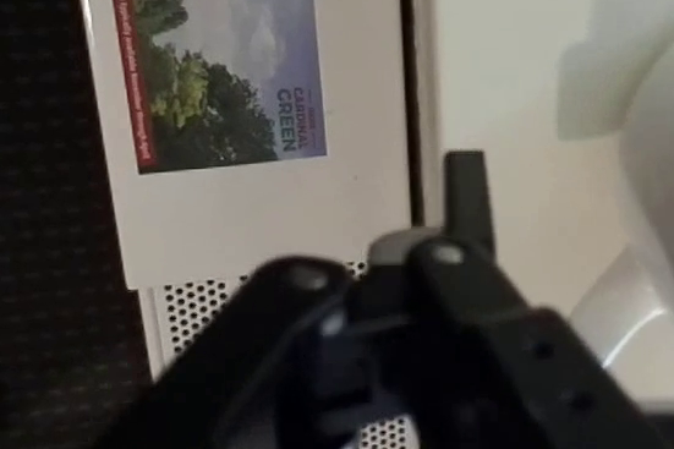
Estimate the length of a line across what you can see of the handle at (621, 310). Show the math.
True size ≈ 1.5 cm
Edges: (594, 284), (640, 329)
Size in the image = sqrt((640 - 594)^2 + (329 - 284)^2) = 64 px
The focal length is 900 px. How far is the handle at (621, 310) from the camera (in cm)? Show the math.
Depth = focal length * true size / size in the image = 900 * 1.5 / 64 = 21.1 cm
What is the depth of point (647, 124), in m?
0.189
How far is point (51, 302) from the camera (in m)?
1.022
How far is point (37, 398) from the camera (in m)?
1.053
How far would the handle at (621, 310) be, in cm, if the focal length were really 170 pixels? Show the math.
Depth = focal length * true size / size in the image = 170 * 1.5 / 64 = 4.0 cm
